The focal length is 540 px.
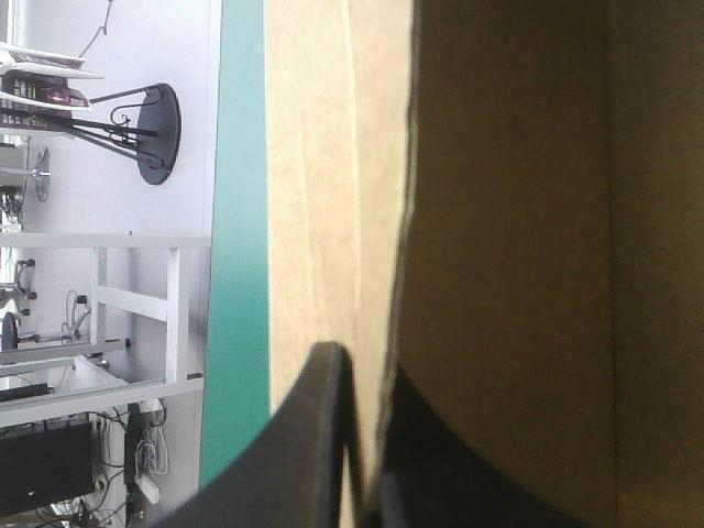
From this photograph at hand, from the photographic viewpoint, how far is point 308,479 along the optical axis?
0.069 meters

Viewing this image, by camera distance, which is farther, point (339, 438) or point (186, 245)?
point (186, 245)

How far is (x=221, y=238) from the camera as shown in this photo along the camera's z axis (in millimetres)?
504

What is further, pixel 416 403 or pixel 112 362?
pixel 112 362

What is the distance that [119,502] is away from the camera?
264.5 centimetres

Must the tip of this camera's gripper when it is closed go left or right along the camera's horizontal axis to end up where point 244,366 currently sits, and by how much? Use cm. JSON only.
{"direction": "left", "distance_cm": 9.1}

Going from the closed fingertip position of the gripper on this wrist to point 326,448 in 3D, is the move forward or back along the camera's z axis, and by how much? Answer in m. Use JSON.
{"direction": "back", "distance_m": 0.043}

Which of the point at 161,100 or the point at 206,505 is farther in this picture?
the point at 161,100

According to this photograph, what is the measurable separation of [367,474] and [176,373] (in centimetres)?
228.6

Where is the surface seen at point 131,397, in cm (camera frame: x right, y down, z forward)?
(-81.3, 60.6, 206.5)

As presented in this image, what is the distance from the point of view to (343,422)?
93 mm

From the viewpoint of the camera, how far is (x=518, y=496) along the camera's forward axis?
6.3cm

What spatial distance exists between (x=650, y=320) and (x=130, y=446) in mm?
2906

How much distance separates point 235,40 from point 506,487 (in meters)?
0.482

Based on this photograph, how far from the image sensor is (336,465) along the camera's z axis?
80 mm

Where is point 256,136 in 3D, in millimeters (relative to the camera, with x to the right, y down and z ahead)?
(-77, -85, 461)

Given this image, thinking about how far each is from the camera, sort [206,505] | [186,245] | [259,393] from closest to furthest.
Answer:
1. [206,505]
2. [259,393]
3. [186,245]

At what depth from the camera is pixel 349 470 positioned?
89 millimetres

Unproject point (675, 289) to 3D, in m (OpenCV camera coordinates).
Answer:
(0.133, 0.022, 0.223)

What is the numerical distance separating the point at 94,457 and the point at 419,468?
3038mm

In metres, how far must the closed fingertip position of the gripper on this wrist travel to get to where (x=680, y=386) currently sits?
0.169

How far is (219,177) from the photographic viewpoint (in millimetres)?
506

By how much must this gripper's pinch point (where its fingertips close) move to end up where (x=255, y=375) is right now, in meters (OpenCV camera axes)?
(-0.079, 0.086, 0.341)

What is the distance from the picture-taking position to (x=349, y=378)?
0.324 ft

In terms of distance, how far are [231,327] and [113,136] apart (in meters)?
2.490

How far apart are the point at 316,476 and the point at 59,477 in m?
3.022

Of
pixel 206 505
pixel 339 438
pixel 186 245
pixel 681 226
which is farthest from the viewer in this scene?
pixel 186 245
